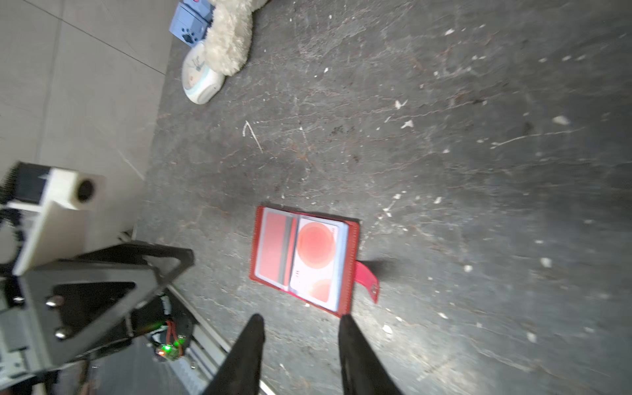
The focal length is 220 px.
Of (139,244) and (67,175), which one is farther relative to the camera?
(139,244)

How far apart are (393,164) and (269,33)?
294 millimetres

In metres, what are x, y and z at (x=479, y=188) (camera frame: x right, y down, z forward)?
(0.159, -0.008, 0.199)

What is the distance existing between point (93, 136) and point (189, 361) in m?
0.546

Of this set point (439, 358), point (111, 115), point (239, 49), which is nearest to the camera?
point (439, 358)

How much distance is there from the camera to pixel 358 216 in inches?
10.21

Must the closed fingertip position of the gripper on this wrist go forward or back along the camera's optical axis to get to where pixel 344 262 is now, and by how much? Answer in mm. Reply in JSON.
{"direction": "forward", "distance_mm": 160}

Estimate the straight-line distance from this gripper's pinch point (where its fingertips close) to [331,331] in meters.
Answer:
0.202

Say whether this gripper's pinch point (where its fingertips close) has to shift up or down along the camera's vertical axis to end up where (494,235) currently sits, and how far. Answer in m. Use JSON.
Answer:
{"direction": "up", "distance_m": 0.020}

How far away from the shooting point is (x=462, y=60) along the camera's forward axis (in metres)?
0.213

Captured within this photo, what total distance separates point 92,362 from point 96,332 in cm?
80.5

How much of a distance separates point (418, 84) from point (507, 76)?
2.78 inches

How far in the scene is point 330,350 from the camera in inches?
10.42

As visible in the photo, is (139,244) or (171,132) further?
(171,132)

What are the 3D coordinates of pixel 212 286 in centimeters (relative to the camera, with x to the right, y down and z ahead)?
(-15.9, 14.7, 39.3)

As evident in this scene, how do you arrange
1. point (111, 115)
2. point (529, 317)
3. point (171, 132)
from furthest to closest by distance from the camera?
point (111, 115) > point (171, 132) > point (529, 317)

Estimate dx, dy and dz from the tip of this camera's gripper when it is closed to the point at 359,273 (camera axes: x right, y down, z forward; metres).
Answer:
(0.065, 0.030, 0.155)

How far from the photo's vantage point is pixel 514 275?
18.2 centimetres

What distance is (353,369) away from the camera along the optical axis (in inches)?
2.71

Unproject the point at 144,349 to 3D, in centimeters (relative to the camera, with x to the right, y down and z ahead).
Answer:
(-35.5, 32.2, 50.0)

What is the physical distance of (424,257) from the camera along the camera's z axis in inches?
8.60

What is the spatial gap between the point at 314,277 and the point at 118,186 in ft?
2.095

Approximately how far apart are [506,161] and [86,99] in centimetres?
78.6

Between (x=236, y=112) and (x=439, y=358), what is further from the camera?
(x=236, y=112)

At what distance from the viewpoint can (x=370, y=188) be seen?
9.98 inches

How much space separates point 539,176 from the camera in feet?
0.586

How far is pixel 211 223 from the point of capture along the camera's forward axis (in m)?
0.409
